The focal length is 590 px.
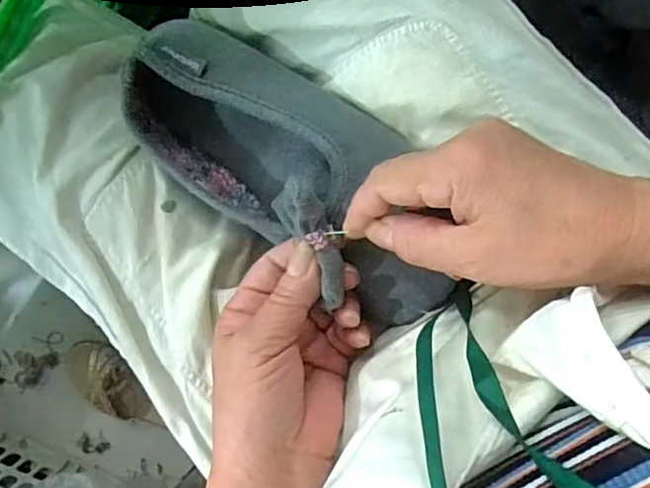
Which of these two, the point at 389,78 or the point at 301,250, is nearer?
the point at 301,250

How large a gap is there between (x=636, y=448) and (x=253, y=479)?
6.74 inches

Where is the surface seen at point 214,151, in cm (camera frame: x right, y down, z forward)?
(-7.1, -5.9, 37.6)

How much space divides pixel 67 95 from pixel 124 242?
3.78 inches

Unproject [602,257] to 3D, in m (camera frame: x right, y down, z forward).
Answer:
(0.113, 0.005, 0.239)

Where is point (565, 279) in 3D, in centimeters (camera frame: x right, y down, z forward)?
(10.1, 1.5, 24.7)

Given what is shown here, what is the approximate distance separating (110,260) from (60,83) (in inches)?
4.37

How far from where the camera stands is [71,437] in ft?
2.81

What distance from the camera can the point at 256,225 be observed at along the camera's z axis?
0.34 metres

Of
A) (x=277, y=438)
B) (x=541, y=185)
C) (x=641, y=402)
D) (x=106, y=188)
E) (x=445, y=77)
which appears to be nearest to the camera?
(x=641, y=402)

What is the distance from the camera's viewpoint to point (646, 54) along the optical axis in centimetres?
62.3

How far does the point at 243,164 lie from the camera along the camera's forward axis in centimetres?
37.1

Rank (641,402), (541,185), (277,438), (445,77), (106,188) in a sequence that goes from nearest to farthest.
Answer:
1. (641,402)
2. (541,185)
3. (277,438)
4. (445,77)
5. (106,188)

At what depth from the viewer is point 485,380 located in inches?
8.98

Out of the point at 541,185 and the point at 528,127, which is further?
the point at 528,127

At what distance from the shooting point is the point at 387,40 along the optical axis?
13.21 inches

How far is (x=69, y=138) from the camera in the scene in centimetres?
36.2

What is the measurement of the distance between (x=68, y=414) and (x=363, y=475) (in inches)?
29.86

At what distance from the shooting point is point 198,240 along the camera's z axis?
1.210ft

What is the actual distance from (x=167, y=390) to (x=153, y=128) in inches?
6.65

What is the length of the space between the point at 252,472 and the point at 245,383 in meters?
0.04

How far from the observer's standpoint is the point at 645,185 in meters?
0.25

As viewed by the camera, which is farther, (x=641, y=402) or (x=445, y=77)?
(x=445, y=77)
